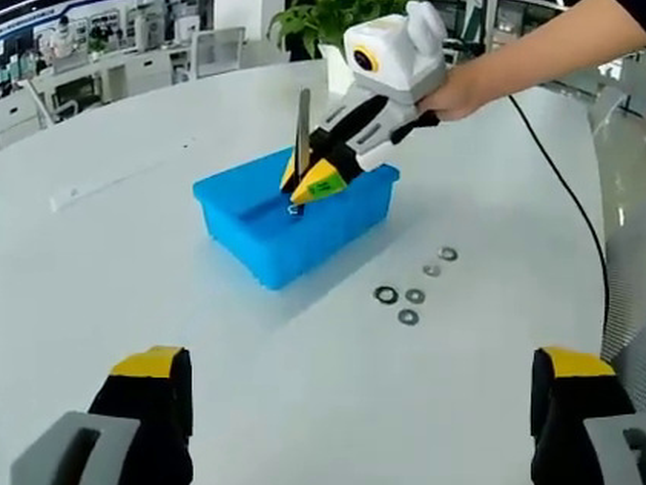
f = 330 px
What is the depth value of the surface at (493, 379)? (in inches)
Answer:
7.3 inches
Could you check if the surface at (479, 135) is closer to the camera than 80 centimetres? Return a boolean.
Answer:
true
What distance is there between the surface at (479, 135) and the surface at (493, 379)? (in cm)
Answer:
52.3 centimetres
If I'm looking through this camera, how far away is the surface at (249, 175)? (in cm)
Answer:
32.2 centimetres
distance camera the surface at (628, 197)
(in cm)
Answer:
183.2 centimetres
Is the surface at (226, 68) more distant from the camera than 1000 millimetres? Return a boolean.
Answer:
true
